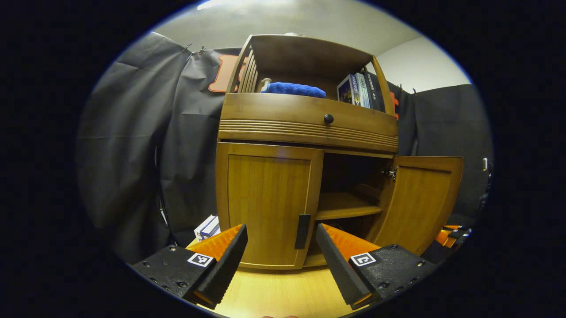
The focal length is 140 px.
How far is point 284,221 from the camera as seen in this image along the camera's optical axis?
359 mm

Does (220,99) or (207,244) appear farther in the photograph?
(220,99)

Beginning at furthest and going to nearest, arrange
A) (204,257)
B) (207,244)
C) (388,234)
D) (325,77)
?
(325,77) > (388,234) > (207,244) > (204,257)

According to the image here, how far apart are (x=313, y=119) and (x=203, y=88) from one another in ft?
2.363

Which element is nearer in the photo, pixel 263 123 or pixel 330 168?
pixel 263 123

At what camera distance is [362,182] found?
53.0 centimetres

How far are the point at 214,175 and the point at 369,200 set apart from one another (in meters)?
0.724

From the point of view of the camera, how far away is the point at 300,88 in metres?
0.354

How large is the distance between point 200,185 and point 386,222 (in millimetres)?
833

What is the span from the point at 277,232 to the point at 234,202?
16.0 centimetres

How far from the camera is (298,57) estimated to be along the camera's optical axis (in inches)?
20.42

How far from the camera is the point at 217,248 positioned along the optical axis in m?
0.085

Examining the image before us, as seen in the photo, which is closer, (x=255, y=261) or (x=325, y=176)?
(x=255, y=261)

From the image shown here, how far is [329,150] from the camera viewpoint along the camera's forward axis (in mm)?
345

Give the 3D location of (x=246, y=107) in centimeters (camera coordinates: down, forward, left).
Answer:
(-15.2, 32.6, 9.1)

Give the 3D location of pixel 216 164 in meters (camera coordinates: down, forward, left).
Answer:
(0.009, 0.330, 0.168)

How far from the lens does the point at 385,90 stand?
36.1 centimetres

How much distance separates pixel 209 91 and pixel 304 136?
27.06 inches

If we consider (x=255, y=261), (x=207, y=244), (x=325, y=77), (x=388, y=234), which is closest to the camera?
(x=207, y=244)

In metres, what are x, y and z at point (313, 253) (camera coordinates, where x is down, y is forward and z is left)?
(0.460, 0.482, -0.134)

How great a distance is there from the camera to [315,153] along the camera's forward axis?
0.339 metres

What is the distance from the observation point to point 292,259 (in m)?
0.384

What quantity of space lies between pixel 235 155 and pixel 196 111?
1.685 feet
